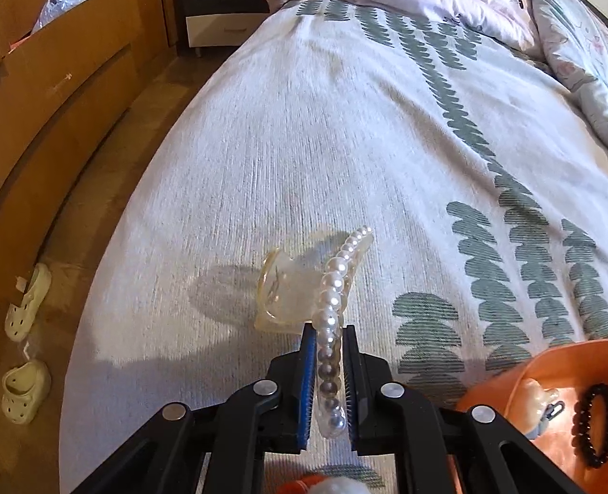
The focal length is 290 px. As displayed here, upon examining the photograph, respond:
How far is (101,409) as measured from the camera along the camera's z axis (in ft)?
0.415

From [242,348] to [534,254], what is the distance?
23.9 cm

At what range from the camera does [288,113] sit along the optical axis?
0.794ft

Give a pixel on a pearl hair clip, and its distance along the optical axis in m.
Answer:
(334, 301), 0.124 m

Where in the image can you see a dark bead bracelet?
[594,425]

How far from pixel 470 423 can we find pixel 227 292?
0.134 meters

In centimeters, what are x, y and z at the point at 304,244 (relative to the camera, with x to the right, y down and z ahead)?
(0.0, -0.1, 17.5)

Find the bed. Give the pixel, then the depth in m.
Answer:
[276,138], 0.225 m

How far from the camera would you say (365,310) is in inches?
6.24

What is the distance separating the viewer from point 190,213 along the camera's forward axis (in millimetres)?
193

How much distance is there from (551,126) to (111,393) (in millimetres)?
591

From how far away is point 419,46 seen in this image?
0.380 metres

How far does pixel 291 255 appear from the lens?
171 millimetres

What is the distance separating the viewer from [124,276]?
173 millimetres

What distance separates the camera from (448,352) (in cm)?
15.3

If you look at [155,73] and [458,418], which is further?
[155,73]

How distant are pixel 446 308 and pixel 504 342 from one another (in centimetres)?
5.3

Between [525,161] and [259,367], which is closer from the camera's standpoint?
[259,367]

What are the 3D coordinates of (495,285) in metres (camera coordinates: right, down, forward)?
(0.139, 0.027, 0.181)

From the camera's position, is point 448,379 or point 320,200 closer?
point 448,379
